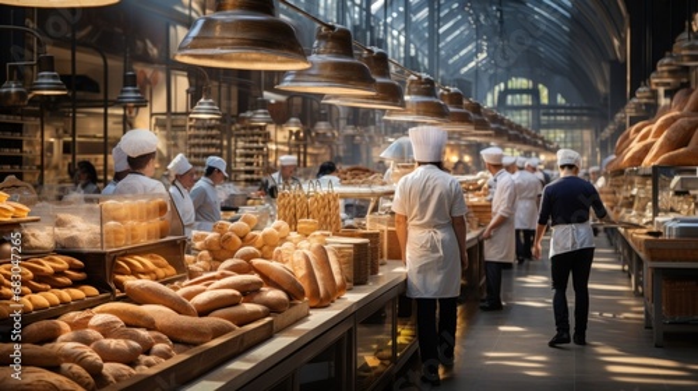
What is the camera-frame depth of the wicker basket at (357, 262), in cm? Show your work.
Edges: (353, 237), (353, 284)
True size across the view ~ 24.8 cm
Size in the image = 284 - 237 = 47 px
Focal length ~ 1050 px
Distance from the camera = focal length * true size / size in the image = 1050 * 24.8 / 47 = 554.0 cm
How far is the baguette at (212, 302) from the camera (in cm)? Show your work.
Edges: (193, 308), (239, 292)
True size across the view ~ 16.9 cm
Size in the image = sqrt((239 - 193)**2 + (308 - 292)**2) = 49 px
Distance from the camera = focal length * true size / size in the image = 1050 * 16.9 / 49 = 362.1 cm
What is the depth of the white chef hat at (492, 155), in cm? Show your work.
Edges: (480, 155), (503, 155)
True size across the view ~ 23.3 cm
Size in the image = 503 - 480 = 23 px
Distance from the camera = focal length * true size / size in the image = 1050 * 23.3 / 23 = 1063.7 cm
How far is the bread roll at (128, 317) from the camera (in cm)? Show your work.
Edges: (92, 308), (155, 327)
True size across the view ~ 20.4 cm
Size in the image = sqrt((155 - 92)**2 + (327 - 308)**2) = 66 px
Distance from the camera = focal length * true size / size in the image = 1050 * 20.4 / 66 = 324.5 cm
